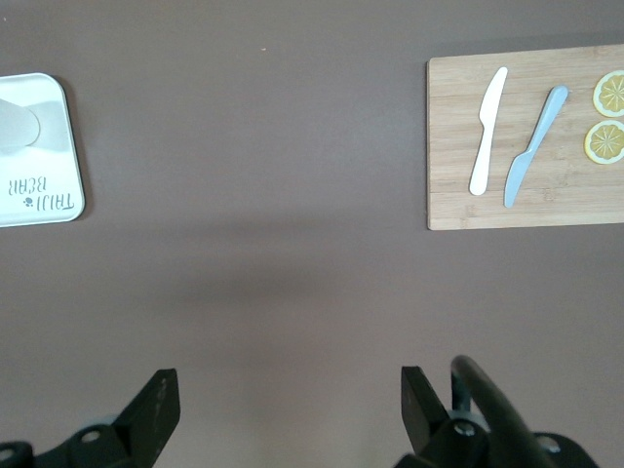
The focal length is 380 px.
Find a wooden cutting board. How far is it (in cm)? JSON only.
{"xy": [448, 146], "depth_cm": 53.0}
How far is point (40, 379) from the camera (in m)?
0.644
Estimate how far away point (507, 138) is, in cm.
52.3
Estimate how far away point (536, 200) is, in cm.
53.5
